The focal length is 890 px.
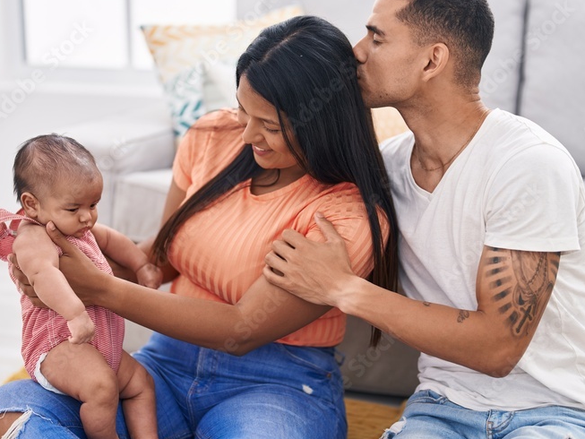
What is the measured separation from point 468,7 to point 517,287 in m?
0.45

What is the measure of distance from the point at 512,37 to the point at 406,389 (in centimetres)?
101

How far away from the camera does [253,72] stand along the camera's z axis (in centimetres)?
143

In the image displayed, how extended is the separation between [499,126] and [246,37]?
1.18 meters

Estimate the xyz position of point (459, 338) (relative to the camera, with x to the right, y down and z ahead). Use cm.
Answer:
(26, 18, 137)

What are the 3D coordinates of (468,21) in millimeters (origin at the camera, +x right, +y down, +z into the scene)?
(281, -316, 1424)

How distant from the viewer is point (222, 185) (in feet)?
5.30

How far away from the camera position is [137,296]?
4.83 feet

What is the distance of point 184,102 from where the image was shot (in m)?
2.40

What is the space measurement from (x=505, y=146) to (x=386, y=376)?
0.84m

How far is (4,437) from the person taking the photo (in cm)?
139

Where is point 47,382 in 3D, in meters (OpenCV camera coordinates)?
(-0.41, 0.27, 1.47)

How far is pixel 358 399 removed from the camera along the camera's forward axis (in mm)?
2134

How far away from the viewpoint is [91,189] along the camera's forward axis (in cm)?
144

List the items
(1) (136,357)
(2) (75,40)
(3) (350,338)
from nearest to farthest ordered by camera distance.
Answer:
(1) (136,357) → (3) (350,338) → (2) (75,40)

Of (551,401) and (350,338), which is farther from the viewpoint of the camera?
(350,338)

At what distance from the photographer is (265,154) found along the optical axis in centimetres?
150

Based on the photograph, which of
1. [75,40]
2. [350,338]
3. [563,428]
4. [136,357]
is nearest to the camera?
[563,428]

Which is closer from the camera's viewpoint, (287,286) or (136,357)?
(287,286)

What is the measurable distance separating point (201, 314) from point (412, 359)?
0.73 metres

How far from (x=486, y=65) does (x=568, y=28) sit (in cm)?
23

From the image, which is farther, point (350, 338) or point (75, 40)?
point (75, 40)

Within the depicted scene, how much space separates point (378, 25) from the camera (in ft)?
4.76
